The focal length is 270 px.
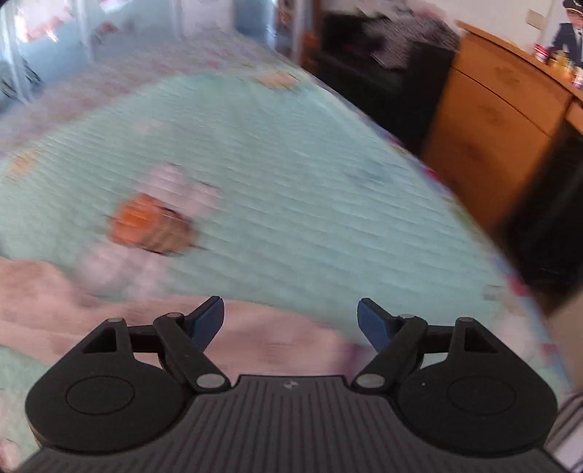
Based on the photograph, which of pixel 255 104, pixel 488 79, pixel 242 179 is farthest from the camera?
pixel 488 79

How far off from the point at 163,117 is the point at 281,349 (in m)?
0.402

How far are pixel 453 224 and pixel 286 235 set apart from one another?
0.580 feet

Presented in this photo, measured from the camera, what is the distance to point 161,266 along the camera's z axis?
215mm

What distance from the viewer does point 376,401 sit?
1.93 inches

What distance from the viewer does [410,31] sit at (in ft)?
3.080

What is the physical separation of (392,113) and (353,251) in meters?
0.897

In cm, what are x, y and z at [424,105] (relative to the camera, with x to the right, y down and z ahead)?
(47.2, -48.5, 81.2)

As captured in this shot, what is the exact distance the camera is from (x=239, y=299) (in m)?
0.200

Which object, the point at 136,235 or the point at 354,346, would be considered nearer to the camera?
the point at 354,346

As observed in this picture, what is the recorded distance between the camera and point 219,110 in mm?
388

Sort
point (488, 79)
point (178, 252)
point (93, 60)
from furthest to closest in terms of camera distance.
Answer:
1. point (93, 60)
2. point (488, 79)
3. point (178, 252)

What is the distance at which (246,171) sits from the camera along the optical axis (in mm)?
296

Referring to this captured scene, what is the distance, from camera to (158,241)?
23.3 cm

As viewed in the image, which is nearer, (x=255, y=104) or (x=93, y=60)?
(x=255, y=104)

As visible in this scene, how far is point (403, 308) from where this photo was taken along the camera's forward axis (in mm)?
198

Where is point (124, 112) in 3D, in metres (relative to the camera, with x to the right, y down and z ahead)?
(-0.325, -0.244, 0.405)

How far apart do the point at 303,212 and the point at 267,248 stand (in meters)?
0.054

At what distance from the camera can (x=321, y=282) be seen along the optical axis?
0.695ft

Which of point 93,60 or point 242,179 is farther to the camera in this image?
point 93,60

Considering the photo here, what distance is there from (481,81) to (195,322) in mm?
1014

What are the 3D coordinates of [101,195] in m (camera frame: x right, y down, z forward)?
(-0.239, -0.055, 0.271)

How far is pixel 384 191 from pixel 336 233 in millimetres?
83
